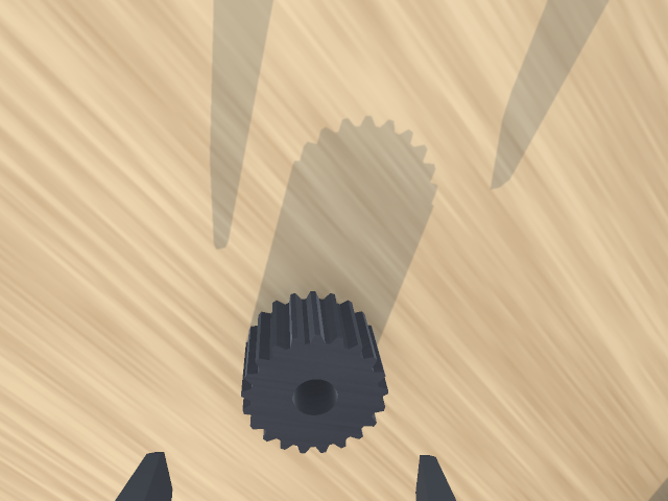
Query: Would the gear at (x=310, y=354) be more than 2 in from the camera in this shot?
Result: yes
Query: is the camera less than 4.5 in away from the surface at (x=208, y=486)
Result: no
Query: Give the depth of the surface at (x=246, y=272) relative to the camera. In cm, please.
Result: 13.0 cm
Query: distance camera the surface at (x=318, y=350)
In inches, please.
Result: 4.6 in
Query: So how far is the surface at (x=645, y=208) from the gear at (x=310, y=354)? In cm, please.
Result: 8.5 cm
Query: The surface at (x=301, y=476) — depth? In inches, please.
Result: 6.2 in
